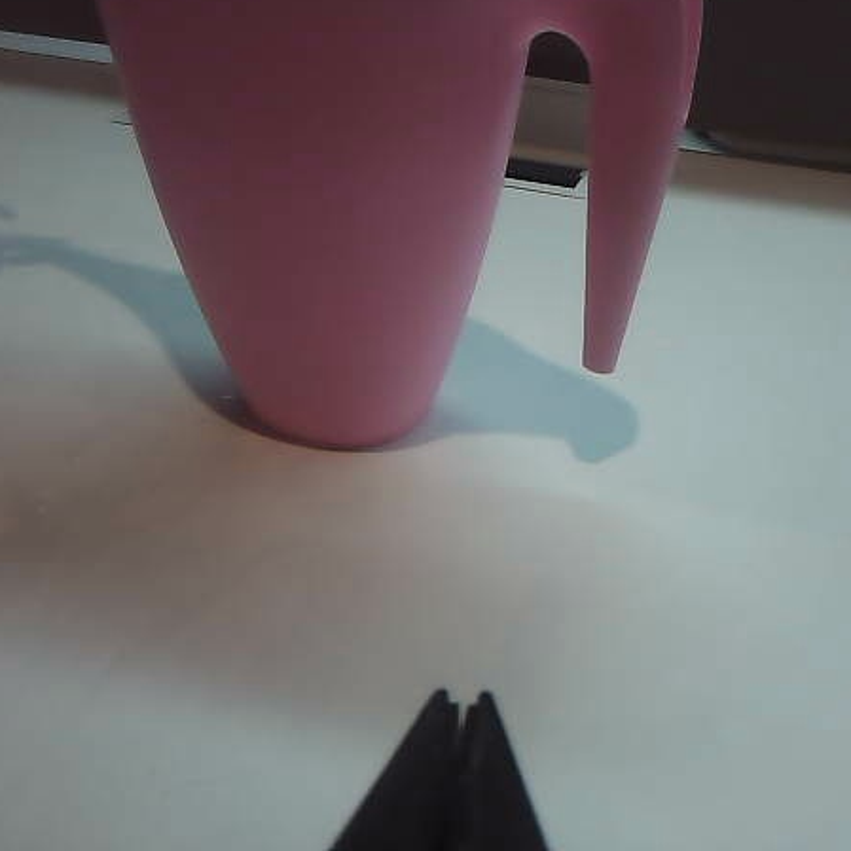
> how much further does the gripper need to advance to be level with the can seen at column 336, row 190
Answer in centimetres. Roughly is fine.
About 20 centimetres.
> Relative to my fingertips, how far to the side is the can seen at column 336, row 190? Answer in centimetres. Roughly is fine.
Left 6 centimetres.
